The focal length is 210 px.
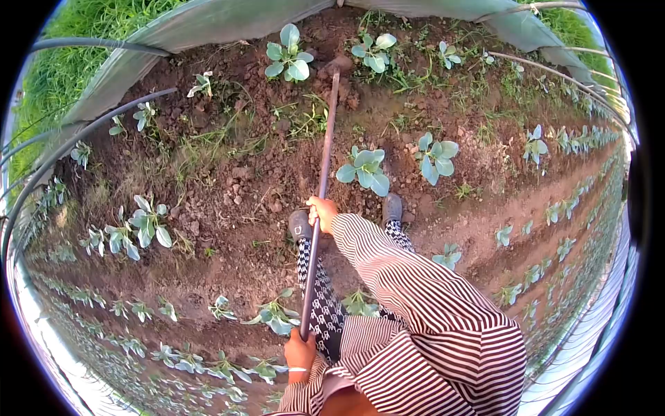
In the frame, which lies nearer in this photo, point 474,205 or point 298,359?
point 298,359

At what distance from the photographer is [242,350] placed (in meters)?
1.192

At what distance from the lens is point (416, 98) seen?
0.960m

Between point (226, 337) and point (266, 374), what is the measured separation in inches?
15.62

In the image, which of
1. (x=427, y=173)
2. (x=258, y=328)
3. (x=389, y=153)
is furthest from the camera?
(x=258, y=328)

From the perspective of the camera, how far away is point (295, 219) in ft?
3.437

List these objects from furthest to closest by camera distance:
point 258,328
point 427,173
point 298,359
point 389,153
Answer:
point 258,328 > point 389,153 > point 427,173 > point 298,359

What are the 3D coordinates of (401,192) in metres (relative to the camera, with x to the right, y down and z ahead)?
(0.412, -0.029, 1.030)

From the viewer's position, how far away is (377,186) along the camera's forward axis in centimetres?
92.0

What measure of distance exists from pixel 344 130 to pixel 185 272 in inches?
49.38

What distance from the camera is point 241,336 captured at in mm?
1219

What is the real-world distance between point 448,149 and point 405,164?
0.240 meters

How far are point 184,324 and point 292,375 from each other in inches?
53.70

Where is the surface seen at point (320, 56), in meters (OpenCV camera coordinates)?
(-0.001, -0.673, 0.848)

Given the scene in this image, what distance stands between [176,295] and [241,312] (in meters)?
0.459

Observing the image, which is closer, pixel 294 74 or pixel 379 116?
pixel 294 74

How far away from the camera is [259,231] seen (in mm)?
1083

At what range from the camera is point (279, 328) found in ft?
3.257

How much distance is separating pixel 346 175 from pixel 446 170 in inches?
19.31

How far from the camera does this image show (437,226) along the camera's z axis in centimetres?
108.5

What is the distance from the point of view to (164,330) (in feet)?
3.886

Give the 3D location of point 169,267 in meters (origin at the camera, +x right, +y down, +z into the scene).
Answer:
(-0.985, 0.451, 1.078)

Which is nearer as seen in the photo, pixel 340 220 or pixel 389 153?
pixel 340 220
